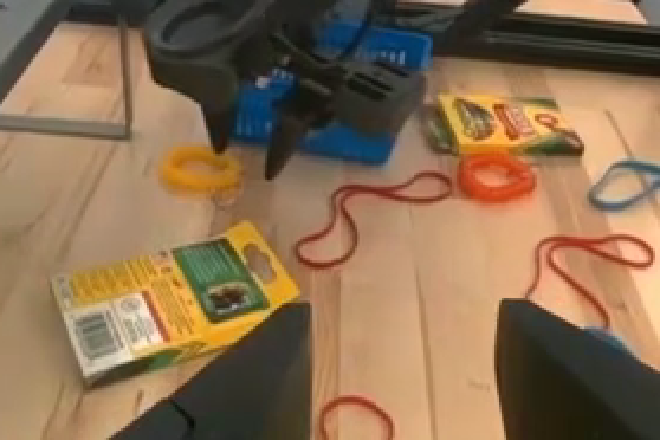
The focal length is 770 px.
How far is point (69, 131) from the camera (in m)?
0.532
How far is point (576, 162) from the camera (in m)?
0.568
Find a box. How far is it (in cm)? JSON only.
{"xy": [162, 308], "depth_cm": 39.0}
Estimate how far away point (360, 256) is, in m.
0.456
